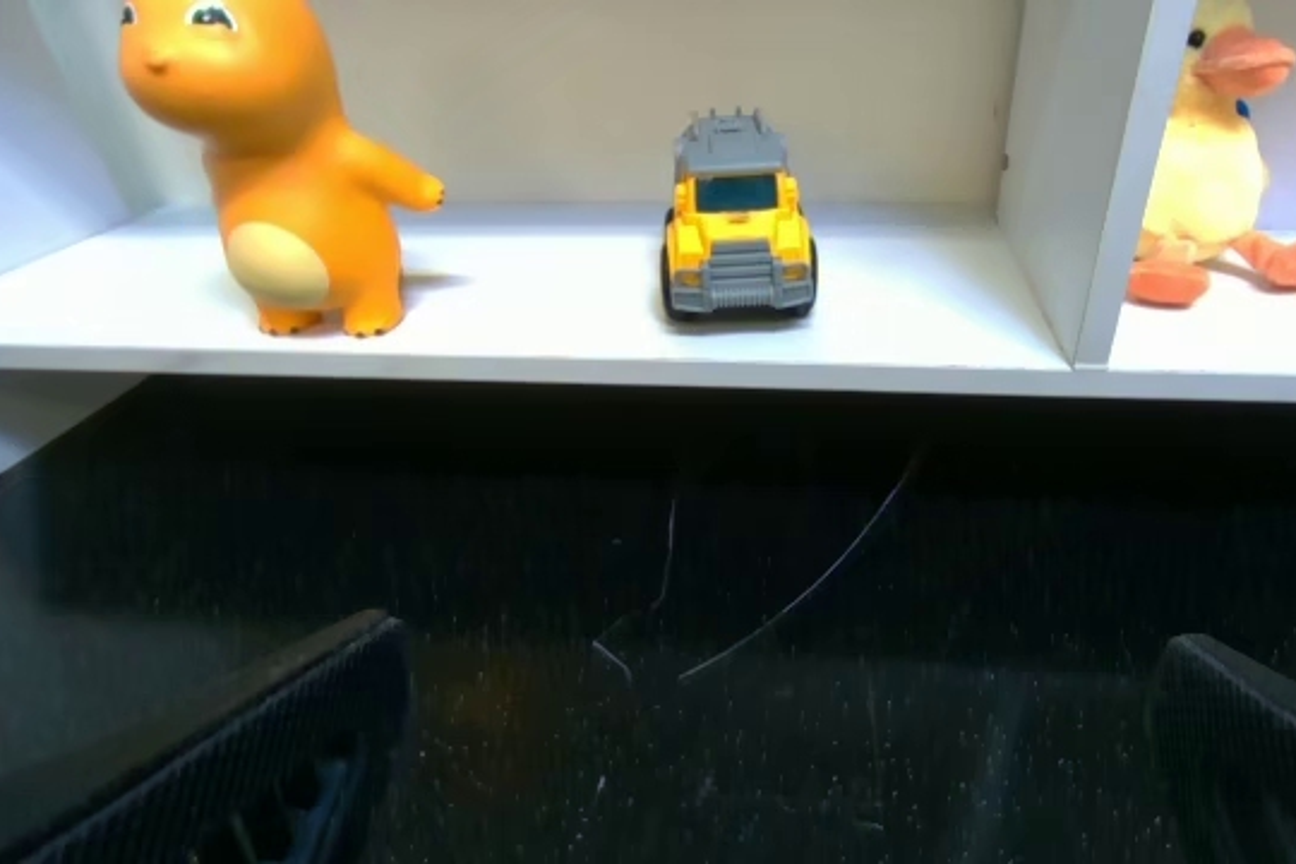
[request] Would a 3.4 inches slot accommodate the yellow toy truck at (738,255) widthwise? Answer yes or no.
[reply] Yes.
